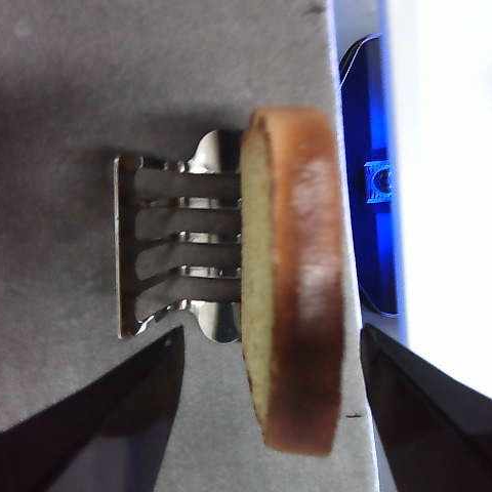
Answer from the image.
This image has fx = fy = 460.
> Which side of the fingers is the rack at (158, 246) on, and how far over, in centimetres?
Best guess: 5.7 centimetres left.
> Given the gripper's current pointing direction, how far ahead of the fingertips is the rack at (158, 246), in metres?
0.107 metres from the fingertips.
